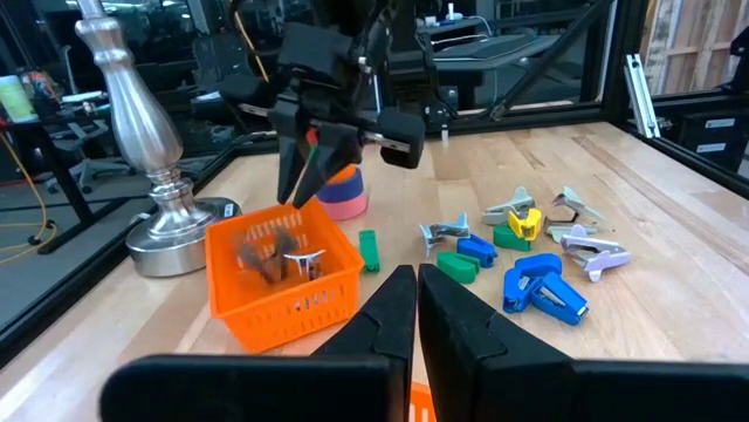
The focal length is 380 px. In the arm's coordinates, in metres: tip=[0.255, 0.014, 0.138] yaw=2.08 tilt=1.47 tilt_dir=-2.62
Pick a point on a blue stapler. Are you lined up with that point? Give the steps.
Blue stapler: at (544, 293)
Spot straight below the gripper: below the picture
Gap right in the picture ≈ 0.106 m
Gap up in the picture ≈ 0.146 m
Picture right, in the arm's axes = (cos(yaw), sin(yaw)) = (cos(2.08), sin(2.08)) = (-0.487, 0.873)
Picture up, in the arm's axes = (-sin(yaw), cos(yaw)) = (-0.873, -0.487)
Move = gap right × picture right + gap up × picture up = 0.106 × (-0.487, 0.873) + 0.146 × (-0.873, -0.487) = (-0.179, 0.021) m
Goal = tip + move = (0.255, 0.014) + (-0.179, 0.021) = (0.076, 0.035) m
Length of the move = √((-0.179)² + 0.021²) = 0.180 m
Lined up (within 0.02 m)? 0.180 ≥ 0.02, so no
